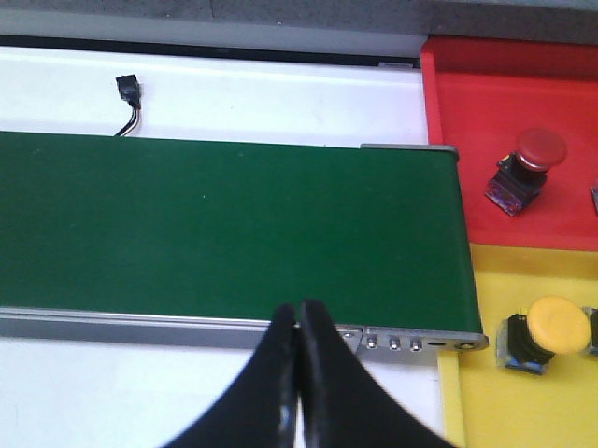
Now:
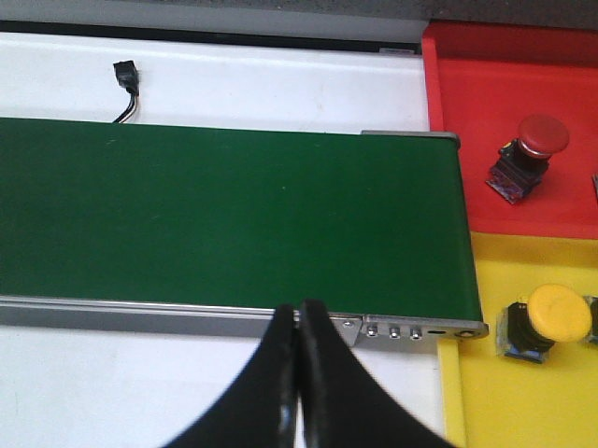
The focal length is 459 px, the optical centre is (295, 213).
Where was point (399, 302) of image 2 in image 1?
[399, 314]
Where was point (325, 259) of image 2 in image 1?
[325, 270]
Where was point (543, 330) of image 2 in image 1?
[543, 342]
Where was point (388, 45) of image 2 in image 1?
[387, 59]
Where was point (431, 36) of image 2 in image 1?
[429, 51]
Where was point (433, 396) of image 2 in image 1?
[433, 409]
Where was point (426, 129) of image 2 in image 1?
[425, 142]
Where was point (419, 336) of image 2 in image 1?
[419, 348]
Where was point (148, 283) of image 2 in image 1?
[148, 294]
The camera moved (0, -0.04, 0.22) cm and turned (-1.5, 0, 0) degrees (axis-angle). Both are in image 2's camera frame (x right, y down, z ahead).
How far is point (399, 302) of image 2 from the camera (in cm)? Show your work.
Match in image 1: (399, 314)
Lens distortion: small
Without the rotation = (399, 314) rotated by (1.5, 0, 0) degrees = (398, 301)
Shift in x = 398 - 399 = -1 px, too small to triangulate
Depth ≈ 30.2 cm
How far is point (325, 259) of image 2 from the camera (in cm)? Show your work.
Match in image 1: (325, 270)
Lens distortion: small
Without the rotation = (325, 270) rotated by (1.5, 0, 0) degrees = (325, 258)
Shift in y = 258 - 259 = -1 px, too small to triangulate
Depth ≈ 31.7 cm
